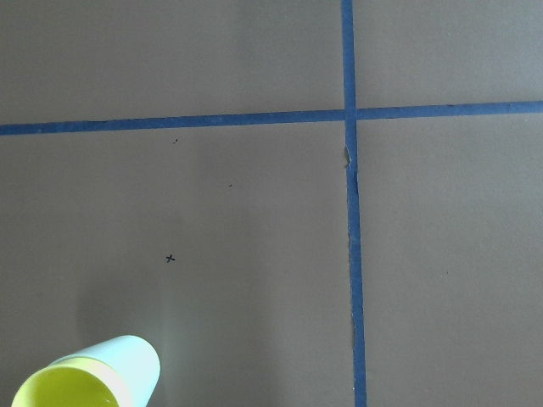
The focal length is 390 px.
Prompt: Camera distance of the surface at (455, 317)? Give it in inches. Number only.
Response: 13.3

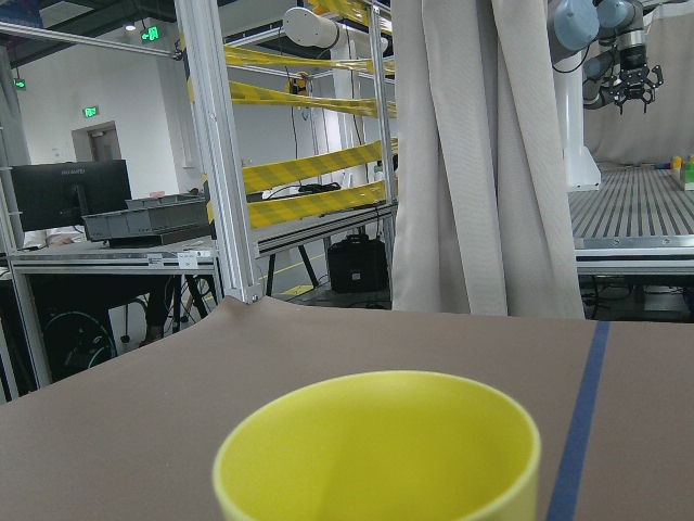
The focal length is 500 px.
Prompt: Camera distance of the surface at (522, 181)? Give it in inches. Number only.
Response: 35.7

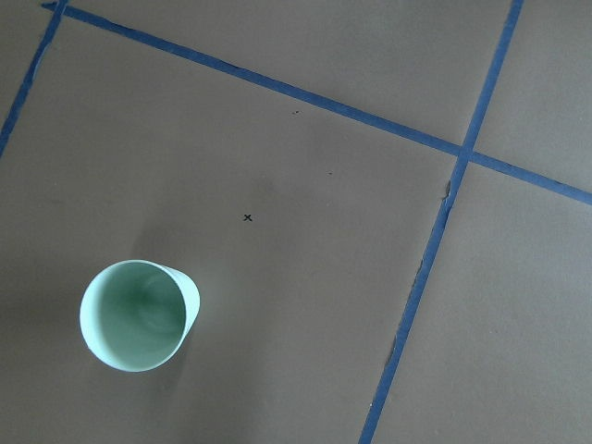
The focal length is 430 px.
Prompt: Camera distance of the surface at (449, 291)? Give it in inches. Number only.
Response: 15.0

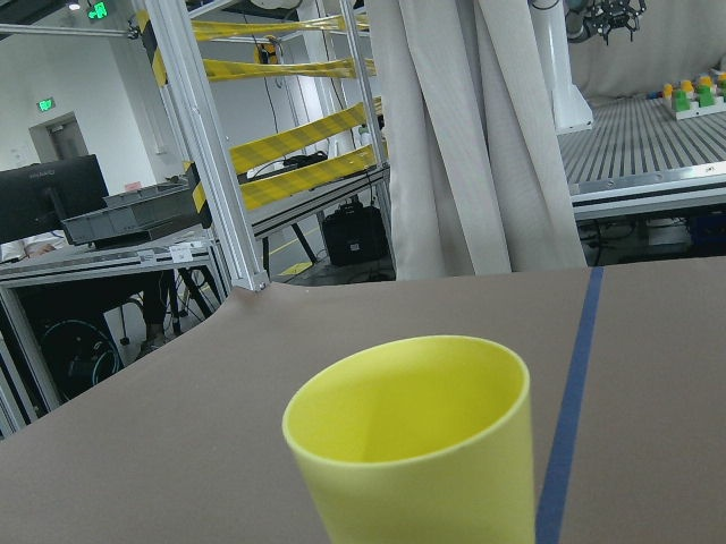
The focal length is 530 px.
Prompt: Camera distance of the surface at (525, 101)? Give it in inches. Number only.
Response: 35.4

